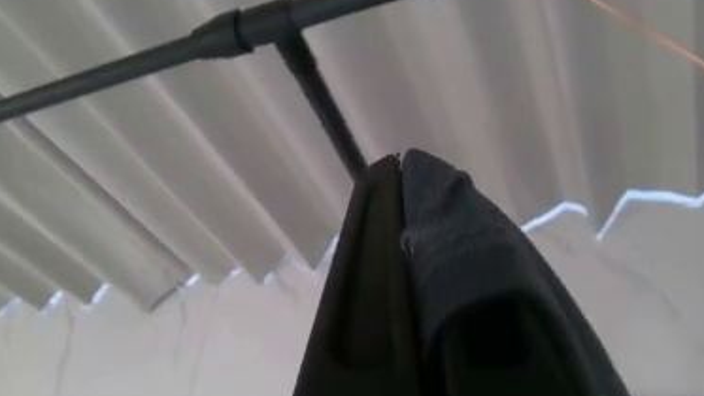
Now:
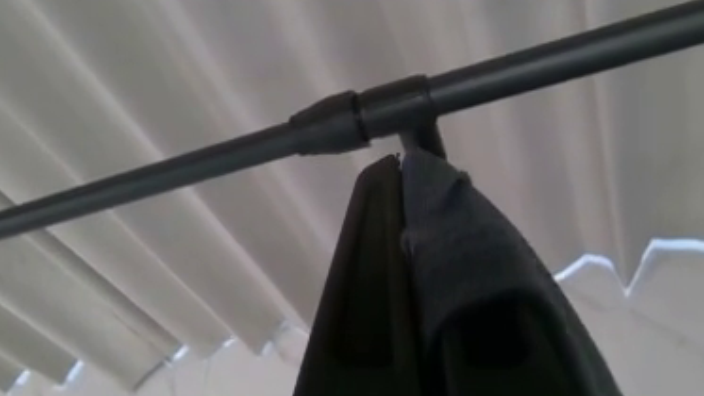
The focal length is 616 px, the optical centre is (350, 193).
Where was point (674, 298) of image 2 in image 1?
[641, 246]
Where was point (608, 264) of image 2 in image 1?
[584, 212]
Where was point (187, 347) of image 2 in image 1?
[198, 275]
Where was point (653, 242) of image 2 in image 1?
[628, 193]
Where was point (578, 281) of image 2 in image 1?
[554, 227]
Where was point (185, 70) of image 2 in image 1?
[186, 16]
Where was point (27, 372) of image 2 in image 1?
[59, 292]
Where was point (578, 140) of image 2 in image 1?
[546, 90]
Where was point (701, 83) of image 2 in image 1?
[659, 38]
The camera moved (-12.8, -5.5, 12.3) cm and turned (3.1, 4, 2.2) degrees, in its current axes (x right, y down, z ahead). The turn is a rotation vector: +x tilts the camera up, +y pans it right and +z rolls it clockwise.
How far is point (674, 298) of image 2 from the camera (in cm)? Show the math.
Match in image 1: (641, 246)
Lens distortion: small
With the camera's turn undone = (641, 246) rotated by (-3.1, -4, -2.2) degrees = (594, 268)
Parallax in x = 594 - 674 = -80 px
Pixels from centre = 594 - 350 = 244 px
Depth = (focal length * move right - pixels from centre * move ahead) / parallax = (616 * (-12.8) - 244 * 12.3) / (-80) = (-7884.8 - 3001.2) / (-80) = -10886 / (-80) = 136.1 cm
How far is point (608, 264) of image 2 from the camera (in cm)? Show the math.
Match in image 1: (584, 212)
Lens distortion: small
With the camera's turn undone = (584, 212) rotated by (-3.1, -4, -2.2) degrees = (538, 237)
Parallax in x = 538 - 608 = -70 px
Pixels from centre = 538 - 350 = 188 px
Depth = (focal length * move right - pixels from centre * move ahead) / parallax = (616 * (-12.8) - 188 * 12.3) / (-70) = (-7884.8 - 2312.4) / (-70) = -10197.2 / (-70) = 145.7 cm
